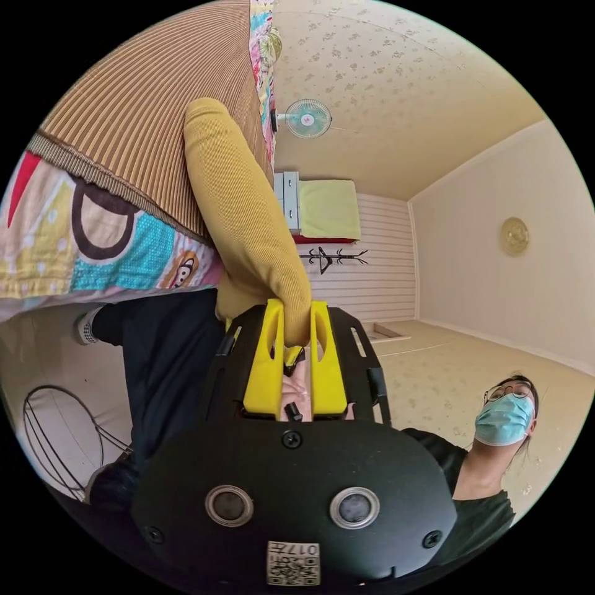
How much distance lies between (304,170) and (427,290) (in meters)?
2.88

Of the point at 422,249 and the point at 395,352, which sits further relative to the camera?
the point at 422,249

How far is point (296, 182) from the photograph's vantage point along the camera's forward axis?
2071mm

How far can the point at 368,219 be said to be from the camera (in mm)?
2705

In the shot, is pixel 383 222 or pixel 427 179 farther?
pixel 383 222

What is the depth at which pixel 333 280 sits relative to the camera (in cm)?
276.2

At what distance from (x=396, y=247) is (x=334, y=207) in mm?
1404

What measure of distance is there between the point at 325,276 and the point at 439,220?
7.135 feet

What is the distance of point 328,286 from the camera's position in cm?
276.7

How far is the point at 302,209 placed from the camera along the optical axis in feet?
7.44

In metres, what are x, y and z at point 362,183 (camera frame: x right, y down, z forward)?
(1.003, -1.984, 2.346)

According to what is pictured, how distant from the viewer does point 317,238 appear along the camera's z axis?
2.42 m

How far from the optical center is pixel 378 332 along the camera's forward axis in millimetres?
2728

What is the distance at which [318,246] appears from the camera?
2624 millimetres

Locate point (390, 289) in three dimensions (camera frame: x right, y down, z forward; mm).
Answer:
(1606, -269, 2898)

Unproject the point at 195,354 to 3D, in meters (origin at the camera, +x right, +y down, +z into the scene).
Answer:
(-0.185, 0.087, 0.266)

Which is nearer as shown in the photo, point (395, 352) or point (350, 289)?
point (395, 352)

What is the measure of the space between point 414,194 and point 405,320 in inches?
93.86

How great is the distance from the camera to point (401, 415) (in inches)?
28.76

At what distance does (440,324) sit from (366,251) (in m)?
1.79

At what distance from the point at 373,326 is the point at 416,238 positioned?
1900 millimetres
